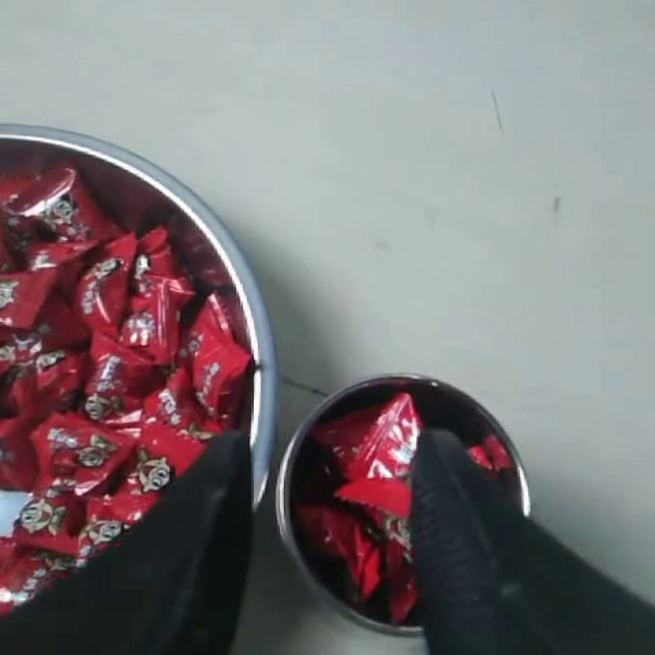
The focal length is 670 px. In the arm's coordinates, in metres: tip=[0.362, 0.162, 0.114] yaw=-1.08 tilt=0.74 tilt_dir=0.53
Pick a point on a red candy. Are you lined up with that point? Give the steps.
Red candy: at (81, 453)
Spot straight below the gripper: (338, 509)
Error right in the image ≈ -0.090 m
Error up in the image ≈ 0.022 m
Image right, in the arm's axes = (cos(yaw), sin(yaw)) = (cos(-1.08), sin(-1.08)) = (0.471, -0.882)
Image up, in the arm's axes = (-sin(yaw), cos(yaw)) = (0.882, 0.471)
Move = error right * image right + error up * image up = -0.090 * (0.471, -0.882) + 0.022 * (0.882, 0.471) = (-0.023, 0.090) m
Target = tip + move = (0.362, 0.162) + (-0.023, 0.090) = (0.339, 0.252) m
Distance to move = sqrt((-0.023)^2 + 0.090^2) = 0.093 m
Lined up (within 0.02 m)? 0.093 >= 0.02, so no
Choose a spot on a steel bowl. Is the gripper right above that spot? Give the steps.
Steel bowl: at (141, 194)
Spot straight below the gripper: (338, 509)
Error right in the image ≈ -0.082 m
Error up in the image ≈ 0.125 m
Image right, in the arm's axes = (cos(yaw), sin(yaw)) = (cos(-1.08), sin(-1.08)) = (0.471, -0.882)
Image up, in the arm's axes = (-sin(yaw), cos(yaw)) = (0.882, 0.471)
Move = error right * image right + error up * image up = -0.082 * (0.471, -0.882) + 0.125 * (0.882, 0.471) = (0.072, 0.131) m
Target = tip + move = (0.362, 0.162) + (0.072, 0.131) = (0.434, 0.293) m
Distance to move = sqrt(0.072^2 + 0.131^2) = 0.149 m
Lined up (within 0.02 m)? 0.149 >= 0.02, so no
